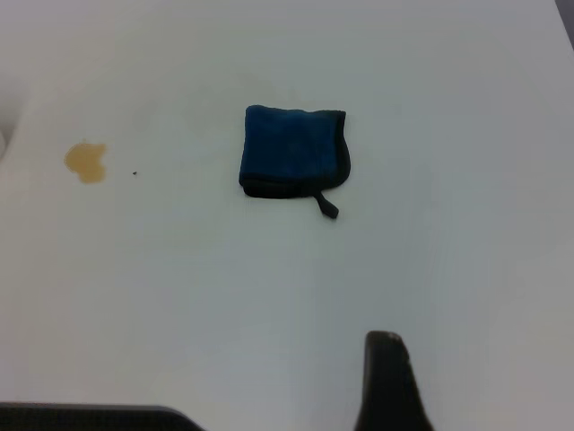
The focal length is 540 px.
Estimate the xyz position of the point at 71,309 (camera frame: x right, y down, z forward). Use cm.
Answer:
(-19.4, 8.2, 50.7)

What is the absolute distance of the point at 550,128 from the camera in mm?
617

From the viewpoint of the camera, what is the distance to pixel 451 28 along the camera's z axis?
710 millimetres

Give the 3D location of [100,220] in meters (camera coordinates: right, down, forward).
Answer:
(-0.185, 0.000, 0.558)

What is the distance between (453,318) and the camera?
498 mm

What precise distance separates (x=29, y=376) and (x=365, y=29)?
21.88 inches

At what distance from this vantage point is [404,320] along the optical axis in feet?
1.632

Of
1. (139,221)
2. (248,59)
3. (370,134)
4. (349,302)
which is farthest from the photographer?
(248,59)

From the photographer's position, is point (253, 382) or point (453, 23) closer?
point (253, 382)

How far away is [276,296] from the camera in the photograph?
511 mm

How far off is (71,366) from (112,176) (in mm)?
206

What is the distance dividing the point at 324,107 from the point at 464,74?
17.8cm

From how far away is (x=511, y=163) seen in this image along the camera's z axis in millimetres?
592

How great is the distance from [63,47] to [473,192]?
0.529m

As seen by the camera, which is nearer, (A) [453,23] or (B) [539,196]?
(B) [539,196]

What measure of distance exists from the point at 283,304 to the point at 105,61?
395 mm

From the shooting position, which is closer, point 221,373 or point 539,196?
point 221,373

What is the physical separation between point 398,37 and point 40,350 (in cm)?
54.8

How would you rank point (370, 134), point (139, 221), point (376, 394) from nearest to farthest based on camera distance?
point (376, 394), point (139, 221), point (370, 134)

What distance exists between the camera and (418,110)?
63.4cm

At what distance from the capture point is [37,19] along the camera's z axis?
0.728 metres

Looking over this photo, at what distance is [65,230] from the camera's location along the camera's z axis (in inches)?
21.75

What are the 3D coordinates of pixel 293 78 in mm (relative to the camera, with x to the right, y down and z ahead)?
(14, -172, 665)
